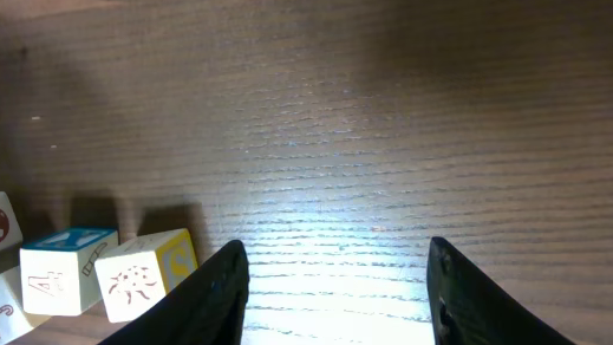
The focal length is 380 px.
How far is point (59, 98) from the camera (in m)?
0.20
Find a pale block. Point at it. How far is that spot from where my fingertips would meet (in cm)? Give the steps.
Where the fingertips would meet: pixel (329, 272), depth ≈ 9.5 cm
Pale block: pixel (57, 259), depth ≈ 17.3 cm
Ahead = object depth − fingertip depth = 17.3 − 9.5 = 7.8 cm
Right of the fingertips ≈ -12.4 cm
Down from the fingertips ≈ 2.3 cm
Distance = √(ahead² + right² + down²) = √(7.8² + (-12.4)² + 2.3²) = 14.8 cm
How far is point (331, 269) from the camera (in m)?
0.19
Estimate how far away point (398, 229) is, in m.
0.18
